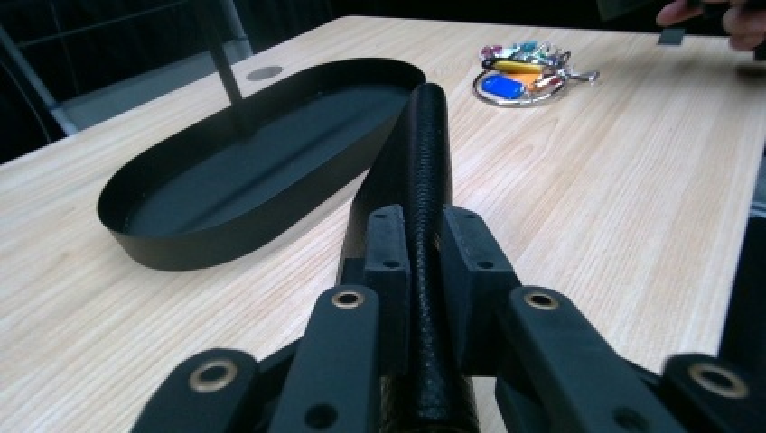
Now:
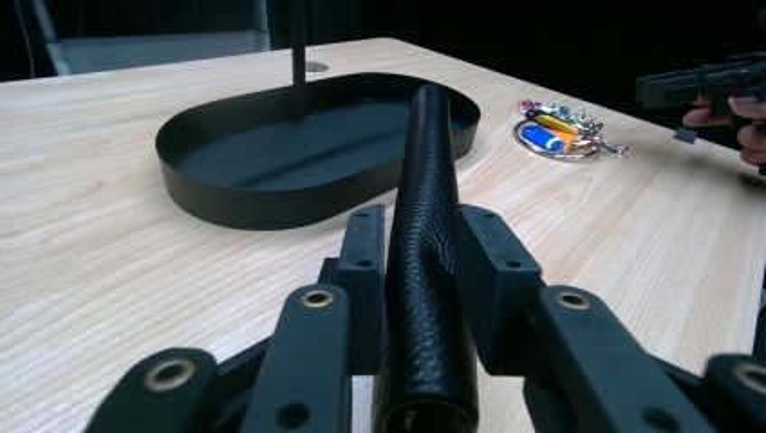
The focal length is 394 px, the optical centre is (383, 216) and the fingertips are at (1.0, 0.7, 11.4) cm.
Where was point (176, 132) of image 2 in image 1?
[118, 190]
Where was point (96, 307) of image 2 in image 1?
[58, 383]
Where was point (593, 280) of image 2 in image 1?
[552, 240]
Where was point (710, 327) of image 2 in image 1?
[684, 265]
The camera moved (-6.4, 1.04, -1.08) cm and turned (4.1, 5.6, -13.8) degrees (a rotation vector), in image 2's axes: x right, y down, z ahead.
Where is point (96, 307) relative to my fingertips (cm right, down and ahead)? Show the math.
Match in image 1: (58, 383)
Lens distortion: small
With the camera's turn undone = (58, 383) rotated by (-4.1, -5.6, 13.8) degrees = (-63, 336)
Parallax in x = -63 − 96 = -159 px
Pixels from centre = -63 − 383 = -446 px
Depth = (focal length × move right − pixels from centre × move ahead) / parallax = (394 × (-6.4) − (-446) × (-1.08)) / (-159) = (-2521.6 − 481.68) / (-159) = -3003.28 / (-159) = 18.9 cm
Right of the camera ≈ -14.0 cm
Down from the camera ≈ 4.4 cm
From the fingertips = (right, down, depth) − fingertips = (-14.0, 4.4, 18.9) − (1.0, 0.7, 11.4) = (-15.0, 3.7, 7.5) cm
Is that point where the fingertips would close? no
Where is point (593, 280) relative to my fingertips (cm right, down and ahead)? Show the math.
Match in image 1: (552, 240)
Lens distortion: small
With the camera's turn undone = (552, 240) rotated by (-4.1, -5.6, 13.8) degrees = (496, 301)
Parallax in x = 496 − 593 = -97 px
Pixels from centre = 496 − 383 = 113 px
Depth = (focal length × move right − pixels from centre × move ahead) / parallax = (394 × (-6.4) − 113 × (-1.08)) / (-97) = (-2521.6 − (-122.04)) / (-97) = -2399.56 / (-97) = 24.7 cm
Right of the camera = (x − centre x) × depth / focal length = (593 − 383) × 24.7 / 394 = 13.2 cm
Down from the camera = (y − centre y) × depth / focal length = (280 − 216) × 24.7 / 394 = 4.0 cm
From the fingertips = (right, down, depth) − fingertips = (13.2, 4.0, 24.7) − (1.0, 0.7, 11.4) = (12.2, 3.3, 13.3) cm
Is that point where the fingertips would close? no
